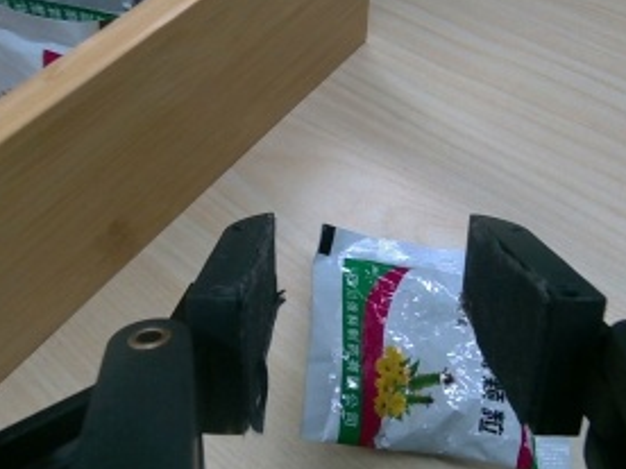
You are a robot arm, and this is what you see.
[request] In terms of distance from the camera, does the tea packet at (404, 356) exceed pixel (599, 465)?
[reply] yes
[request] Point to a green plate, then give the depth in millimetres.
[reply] no green plate visible
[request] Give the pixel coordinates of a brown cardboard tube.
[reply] brown cardboard tube not visible
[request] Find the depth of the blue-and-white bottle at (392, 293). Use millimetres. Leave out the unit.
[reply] not found
